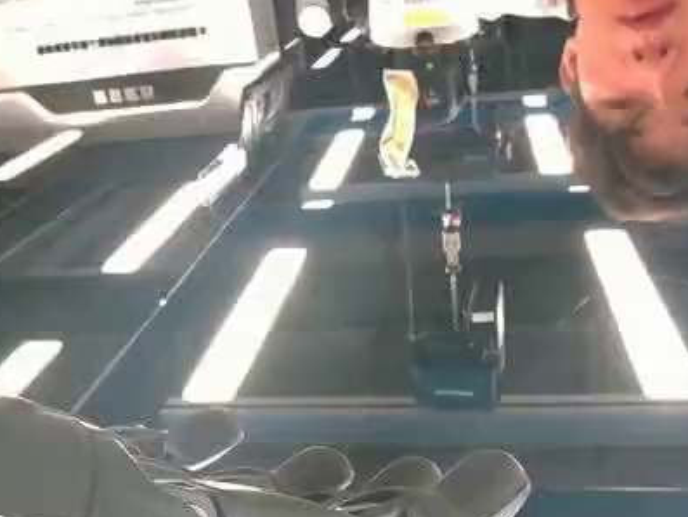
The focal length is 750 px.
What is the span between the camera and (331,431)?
8.105 feet

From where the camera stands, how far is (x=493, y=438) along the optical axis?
2451 millimetres

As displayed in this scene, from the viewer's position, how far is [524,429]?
2.428 meters

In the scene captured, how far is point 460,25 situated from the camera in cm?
195.0

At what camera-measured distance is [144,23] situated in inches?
228.03

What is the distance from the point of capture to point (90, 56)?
590.0 centimetres
